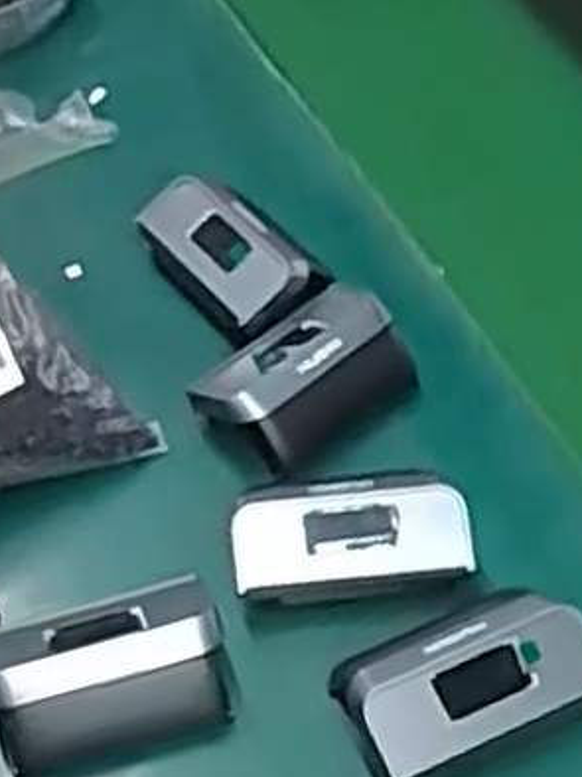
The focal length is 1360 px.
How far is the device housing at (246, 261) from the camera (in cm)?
53.1
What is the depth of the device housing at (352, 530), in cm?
44.0
